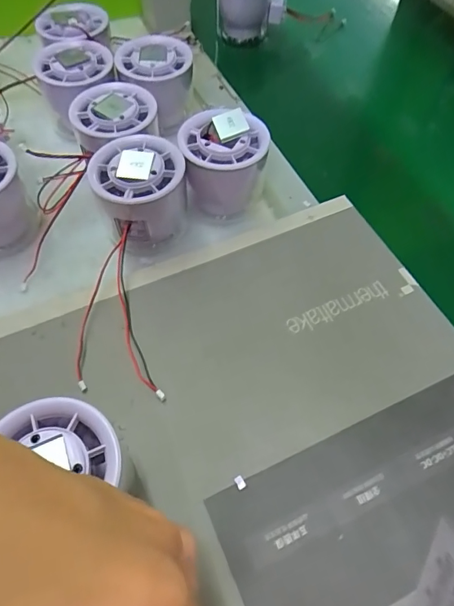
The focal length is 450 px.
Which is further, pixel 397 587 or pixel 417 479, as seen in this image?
pixel 417 479

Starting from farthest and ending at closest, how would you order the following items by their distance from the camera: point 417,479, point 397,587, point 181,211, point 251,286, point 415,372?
point 181,211 > point 251,286 > point 415,372 > point 417,479 > point 397,587

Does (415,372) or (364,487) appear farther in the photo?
(415,372)

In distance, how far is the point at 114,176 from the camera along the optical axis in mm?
261

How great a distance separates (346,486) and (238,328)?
0.326ft

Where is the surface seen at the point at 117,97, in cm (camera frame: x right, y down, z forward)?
(-7.5, -14.0, 29.6)

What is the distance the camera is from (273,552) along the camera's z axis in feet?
0.686

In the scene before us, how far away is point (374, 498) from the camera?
219mm

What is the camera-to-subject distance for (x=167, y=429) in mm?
236

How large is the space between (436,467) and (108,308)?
0.643 feet

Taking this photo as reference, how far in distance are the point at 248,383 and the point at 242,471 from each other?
46mm

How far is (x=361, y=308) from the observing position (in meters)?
0.271

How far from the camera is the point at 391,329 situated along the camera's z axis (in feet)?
0.860

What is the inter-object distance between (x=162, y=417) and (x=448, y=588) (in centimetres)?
14.9

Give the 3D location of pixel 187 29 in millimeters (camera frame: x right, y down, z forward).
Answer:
(-41, -282, 447)

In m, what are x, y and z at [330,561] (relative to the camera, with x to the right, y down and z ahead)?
(0.047, 0.117, 0.208)

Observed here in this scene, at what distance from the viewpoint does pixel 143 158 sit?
26.5cm

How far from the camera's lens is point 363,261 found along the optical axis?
28.4cm

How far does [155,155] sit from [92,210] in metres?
0.076

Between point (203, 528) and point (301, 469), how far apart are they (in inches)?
2.16

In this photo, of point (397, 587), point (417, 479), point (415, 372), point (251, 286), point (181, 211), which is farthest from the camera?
point (181, 211)

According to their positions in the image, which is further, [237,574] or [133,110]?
[133,110]

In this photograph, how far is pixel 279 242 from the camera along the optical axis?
0.962ft
